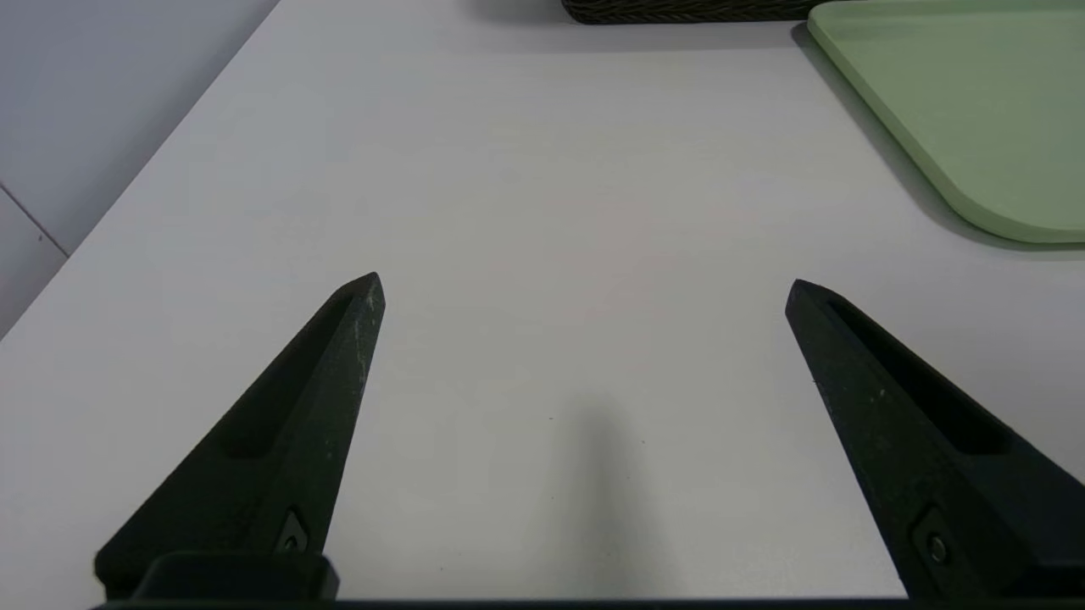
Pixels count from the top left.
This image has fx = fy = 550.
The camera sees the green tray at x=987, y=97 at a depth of 32.8cm.
